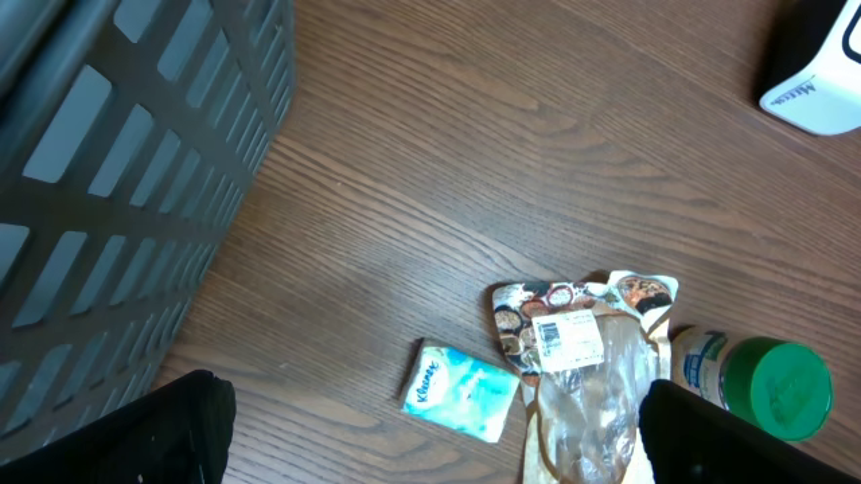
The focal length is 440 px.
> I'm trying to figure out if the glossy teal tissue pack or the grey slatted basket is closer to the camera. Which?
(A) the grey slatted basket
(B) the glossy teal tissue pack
A
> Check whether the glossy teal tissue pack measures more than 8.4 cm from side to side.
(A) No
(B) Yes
A
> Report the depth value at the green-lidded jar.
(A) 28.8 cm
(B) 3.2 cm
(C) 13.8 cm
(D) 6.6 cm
A
